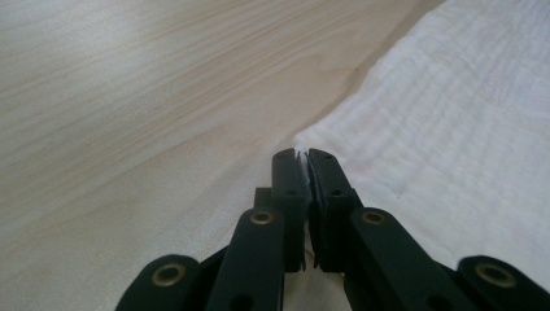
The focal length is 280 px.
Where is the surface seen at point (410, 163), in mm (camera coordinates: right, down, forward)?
(65, 4, 135)

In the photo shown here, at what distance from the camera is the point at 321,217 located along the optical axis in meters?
0.077

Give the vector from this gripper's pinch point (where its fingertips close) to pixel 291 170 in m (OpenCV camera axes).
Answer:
(-0.005, -0.003, -0.025)

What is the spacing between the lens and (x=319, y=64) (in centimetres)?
16.1

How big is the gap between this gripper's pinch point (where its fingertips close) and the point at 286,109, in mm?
40

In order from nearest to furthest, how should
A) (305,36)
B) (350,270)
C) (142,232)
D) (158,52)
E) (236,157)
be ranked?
(350,270)
(142,232)
(236,157)
(158,52)
(305,36)

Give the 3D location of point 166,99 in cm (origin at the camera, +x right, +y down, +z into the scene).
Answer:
(-5.0, -2.6, 12.9)

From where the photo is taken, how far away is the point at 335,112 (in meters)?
0.144

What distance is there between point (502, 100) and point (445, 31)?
0.215 feet

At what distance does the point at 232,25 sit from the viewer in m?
0.165

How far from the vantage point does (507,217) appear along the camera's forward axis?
0.129 metres

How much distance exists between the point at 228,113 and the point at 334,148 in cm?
5.1

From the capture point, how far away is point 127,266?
0.092 metres

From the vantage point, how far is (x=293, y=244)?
76 millimetres

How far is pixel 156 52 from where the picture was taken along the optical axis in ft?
0.470

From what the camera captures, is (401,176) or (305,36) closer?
(401,176)

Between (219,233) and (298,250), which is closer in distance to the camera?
(298,250)

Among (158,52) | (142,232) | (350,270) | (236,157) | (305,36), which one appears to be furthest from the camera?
(305,36)

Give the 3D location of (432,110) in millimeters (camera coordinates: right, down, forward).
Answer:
(88, -25, 157)

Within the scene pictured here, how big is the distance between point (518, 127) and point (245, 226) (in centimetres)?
18.0

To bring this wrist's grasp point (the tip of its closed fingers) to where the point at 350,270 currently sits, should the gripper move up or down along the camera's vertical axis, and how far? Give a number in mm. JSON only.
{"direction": "down", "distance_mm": 22}

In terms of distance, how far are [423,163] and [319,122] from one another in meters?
0.054

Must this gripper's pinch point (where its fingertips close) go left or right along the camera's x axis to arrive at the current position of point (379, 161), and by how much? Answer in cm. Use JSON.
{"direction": "right", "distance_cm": 4.0}

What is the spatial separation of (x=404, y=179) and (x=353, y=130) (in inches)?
1.30

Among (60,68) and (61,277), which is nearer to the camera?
(61,277)

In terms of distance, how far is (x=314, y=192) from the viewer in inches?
3.36

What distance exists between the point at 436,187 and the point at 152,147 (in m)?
0.128
